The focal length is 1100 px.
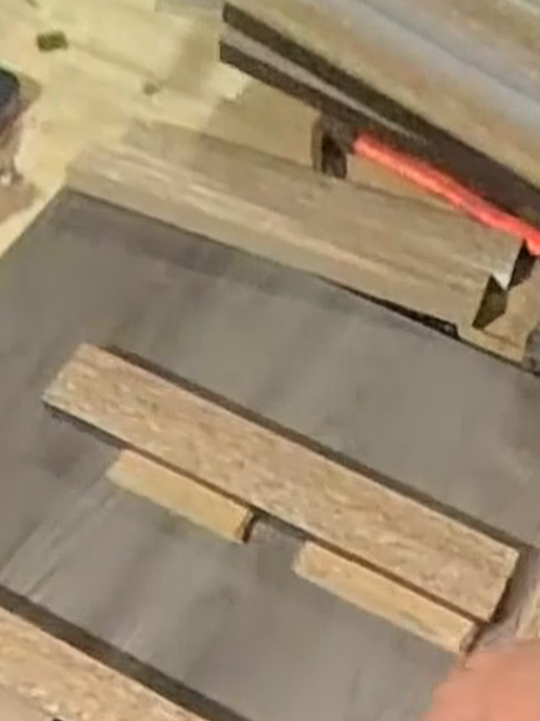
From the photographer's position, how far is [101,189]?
2.759ft

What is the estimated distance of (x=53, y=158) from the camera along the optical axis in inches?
34.35

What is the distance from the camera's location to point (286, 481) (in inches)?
26.75

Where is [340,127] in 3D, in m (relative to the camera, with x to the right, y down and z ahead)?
(0.055, -0.179, 0.870)

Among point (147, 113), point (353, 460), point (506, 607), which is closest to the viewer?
point (506, 607)

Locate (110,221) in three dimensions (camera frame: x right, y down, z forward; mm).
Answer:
(-118, -102, 839)

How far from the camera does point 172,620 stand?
652 mm

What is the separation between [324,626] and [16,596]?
0.186 meters

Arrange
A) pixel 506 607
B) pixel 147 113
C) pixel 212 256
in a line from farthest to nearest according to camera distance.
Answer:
1. pixel 147 113
2. pixel 212 256
3. pixel 506 607

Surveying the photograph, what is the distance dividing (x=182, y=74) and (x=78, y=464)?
1.277 feet

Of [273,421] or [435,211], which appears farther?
[435,211]

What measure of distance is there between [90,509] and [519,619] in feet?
0.900

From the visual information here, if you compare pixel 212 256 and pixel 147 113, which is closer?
pixel 212 256

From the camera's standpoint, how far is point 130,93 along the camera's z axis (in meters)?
0.938

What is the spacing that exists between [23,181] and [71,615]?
0.363 meters

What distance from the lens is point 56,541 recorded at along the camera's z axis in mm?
687

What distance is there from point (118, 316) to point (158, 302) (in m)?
0.031

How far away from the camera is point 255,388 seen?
74.4 cm

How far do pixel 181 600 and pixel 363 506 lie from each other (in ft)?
0.410

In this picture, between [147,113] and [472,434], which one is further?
[147,113]

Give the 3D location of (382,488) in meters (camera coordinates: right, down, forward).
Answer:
(0.071, 0.080, 0.682)

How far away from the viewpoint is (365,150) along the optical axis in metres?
0.867

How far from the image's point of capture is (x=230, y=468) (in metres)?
0.686
